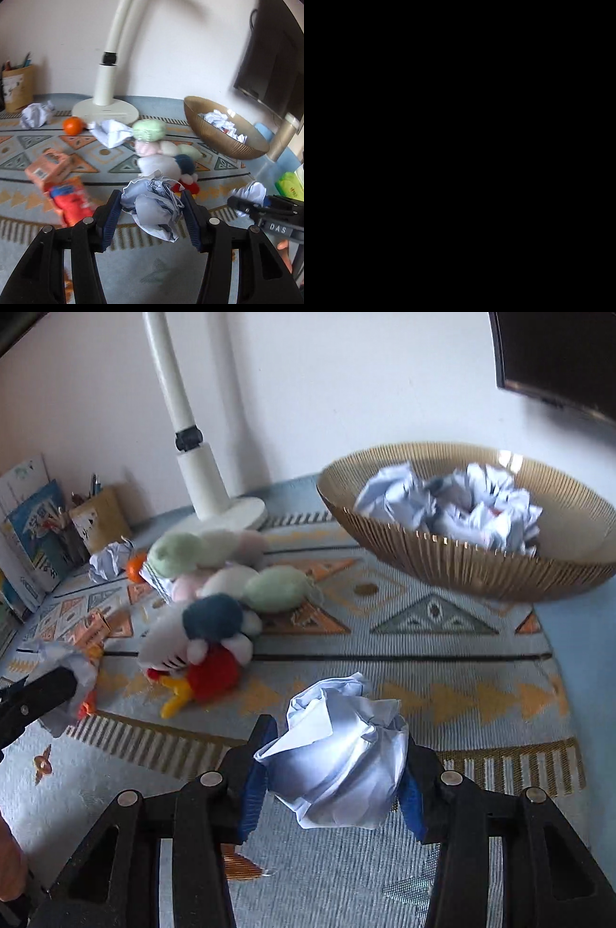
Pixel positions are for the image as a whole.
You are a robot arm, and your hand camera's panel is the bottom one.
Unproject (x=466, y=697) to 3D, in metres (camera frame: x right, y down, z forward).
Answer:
(0.086, 0.042, 0.139)

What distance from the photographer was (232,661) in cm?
18.0

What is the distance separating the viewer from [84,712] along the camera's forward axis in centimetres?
18.8

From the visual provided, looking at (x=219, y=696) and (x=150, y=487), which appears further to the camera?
(x=150, y=487)

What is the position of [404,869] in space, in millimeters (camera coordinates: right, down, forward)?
(39, 106, 86)

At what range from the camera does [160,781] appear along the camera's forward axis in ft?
0.453

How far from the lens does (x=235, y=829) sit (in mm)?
59

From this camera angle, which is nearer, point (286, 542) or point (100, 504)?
point (286, 542)

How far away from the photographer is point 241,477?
16.58 inches

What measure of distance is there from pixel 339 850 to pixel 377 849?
17 millimetres

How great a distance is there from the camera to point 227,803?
68 mm

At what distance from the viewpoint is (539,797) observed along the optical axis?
2.01 inches

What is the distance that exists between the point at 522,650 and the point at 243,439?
1.484 feet

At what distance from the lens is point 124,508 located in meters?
0.490

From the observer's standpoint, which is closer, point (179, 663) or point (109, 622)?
point (179, 663)

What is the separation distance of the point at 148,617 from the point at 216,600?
0.131m

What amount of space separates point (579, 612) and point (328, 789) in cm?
23.1
